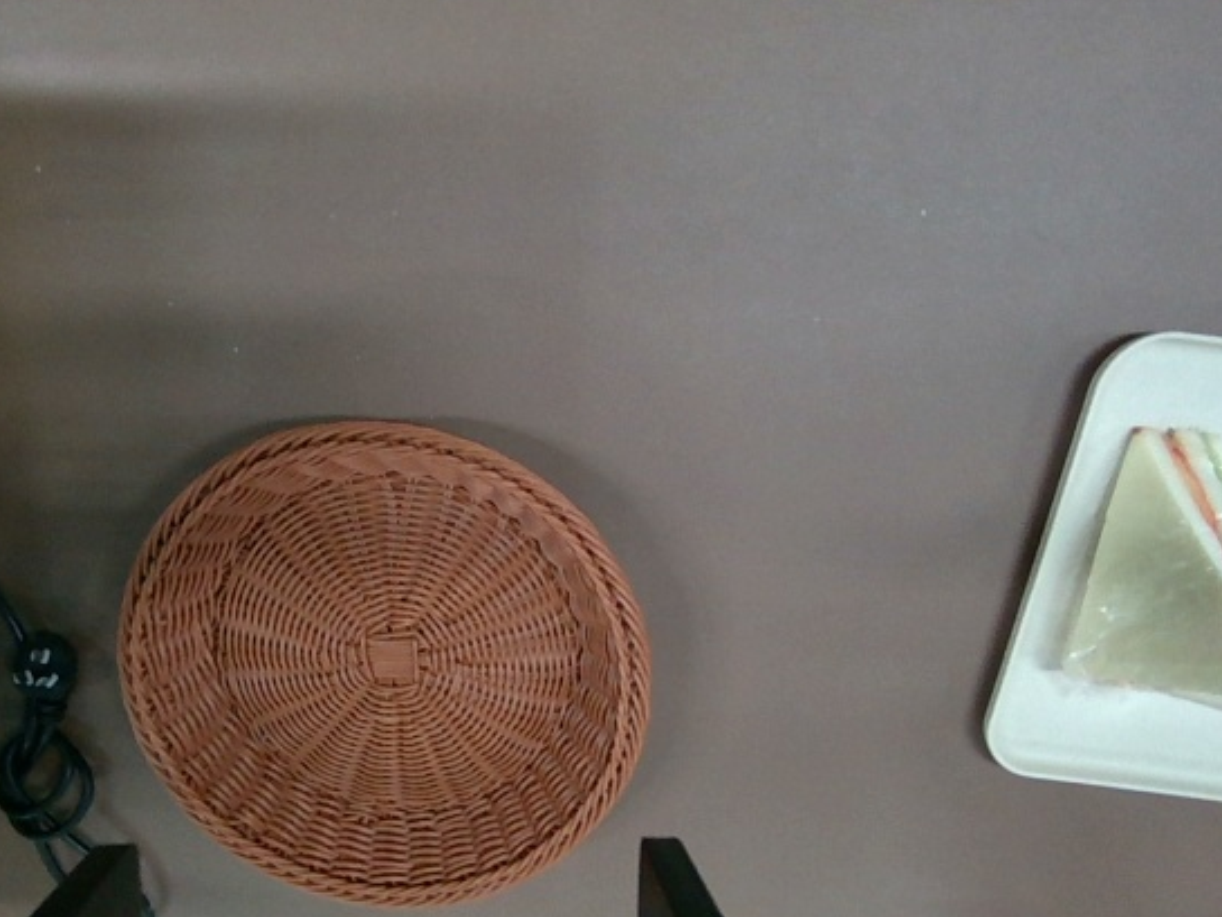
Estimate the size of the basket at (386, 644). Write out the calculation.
Actual span ≈ 29.0 cm
Opposite edges: (122, 663), (649, 663)
Span in the image = 649 - 122 = 527 px
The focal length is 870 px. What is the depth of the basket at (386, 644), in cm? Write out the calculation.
Depth = focal length × actual span / span in the image = 870 × 29.0 / 527 = 47.9 cm
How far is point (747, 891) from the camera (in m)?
0.57
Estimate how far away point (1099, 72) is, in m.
0.42
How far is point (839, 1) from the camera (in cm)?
41.7
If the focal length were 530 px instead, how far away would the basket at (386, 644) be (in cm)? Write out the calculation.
Depth = focal length × actual span / span in the image = 530 × 29.0 / 527 = 29.2 cm
